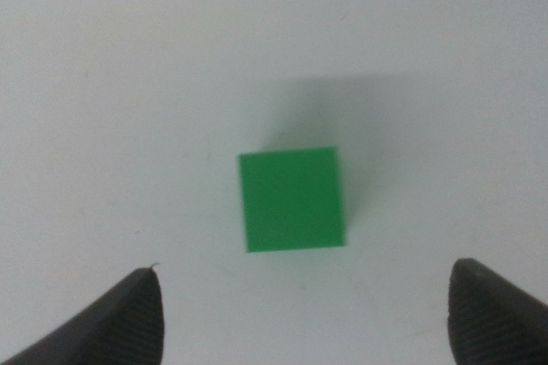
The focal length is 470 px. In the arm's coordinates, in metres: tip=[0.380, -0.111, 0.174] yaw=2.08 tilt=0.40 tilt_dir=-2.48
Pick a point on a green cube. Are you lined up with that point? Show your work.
Green cube: pixel (292, 197)
Where the gripper would land: (317, 241)
Error right in the image ~ -0.011 m
Error up in the image ~ 0.021 m
Image right, in the arm's axes = (cos(yaw), sin(yaw)) = (cos(2.08), sin(2.08)) = (-0.487, 0.873)
Image up, in the arm's axes = (-sin(yaw), cos(yaw)) = (-0.873, -0.487)
Move = error right * image right + error up * image up = -0.011 * (-0.487, 0.873) + 0.021 * (-0.873, -0.487) = (-0.013, -0.020) m
New position = tip + move = (0.380, -0.111) + (-0.013, -0.020) = (0.367, -0.131) m
Distance to move = sqrt((-0.013)**2 + (-0.020)**2) = 0.024 m
Lined up (within 0.02 m)? 0.024 >= 0.02, so no
